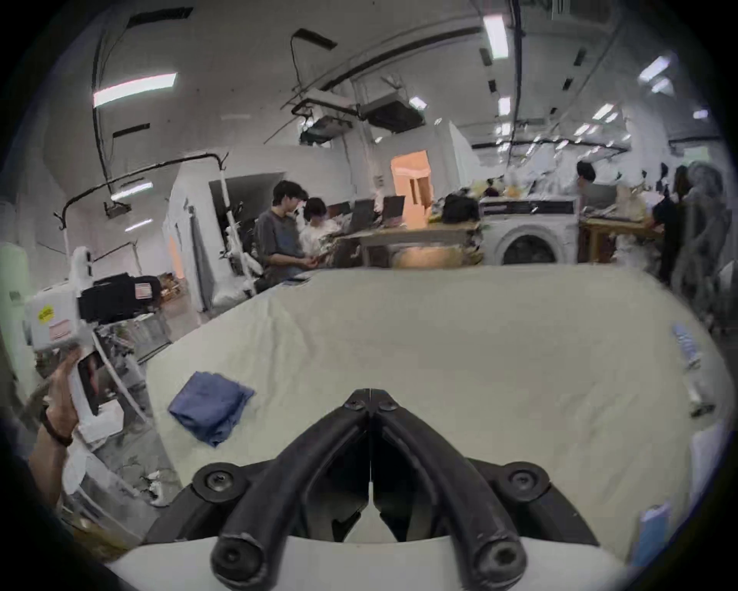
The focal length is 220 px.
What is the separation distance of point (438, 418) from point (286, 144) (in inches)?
237.79

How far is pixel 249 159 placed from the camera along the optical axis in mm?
3666

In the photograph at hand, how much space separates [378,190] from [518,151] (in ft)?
14.366

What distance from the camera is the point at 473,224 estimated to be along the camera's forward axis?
1.032 meters

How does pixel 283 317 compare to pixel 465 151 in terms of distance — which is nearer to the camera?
pixel 283 317

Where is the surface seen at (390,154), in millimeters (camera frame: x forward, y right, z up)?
(5111, 589, 3837)

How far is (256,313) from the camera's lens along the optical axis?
0.858 metres

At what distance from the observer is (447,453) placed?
0.182 ft

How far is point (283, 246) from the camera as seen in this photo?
5.343ft

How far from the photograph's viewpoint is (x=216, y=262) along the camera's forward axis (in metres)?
3.313

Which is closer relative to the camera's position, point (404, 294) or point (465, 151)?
point (404, 294)

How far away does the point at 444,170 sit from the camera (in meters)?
4.777

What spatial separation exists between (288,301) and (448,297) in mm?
669

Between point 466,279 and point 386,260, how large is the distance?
108.7 centimetres

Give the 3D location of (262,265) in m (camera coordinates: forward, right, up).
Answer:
(1.565, -0.830, 0.235)

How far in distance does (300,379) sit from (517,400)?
41.9cm

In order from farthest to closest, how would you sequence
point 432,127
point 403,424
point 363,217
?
point 432,127 > point 363,217 > point 403,424

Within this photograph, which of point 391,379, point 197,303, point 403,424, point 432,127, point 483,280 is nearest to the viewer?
point 403,424

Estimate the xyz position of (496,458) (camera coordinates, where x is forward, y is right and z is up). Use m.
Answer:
(0.199, 0.165, -0.211)

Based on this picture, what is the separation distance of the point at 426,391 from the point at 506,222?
1095 millimetres

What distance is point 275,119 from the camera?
406.2cm

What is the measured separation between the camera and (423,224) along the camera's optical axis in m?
1.241
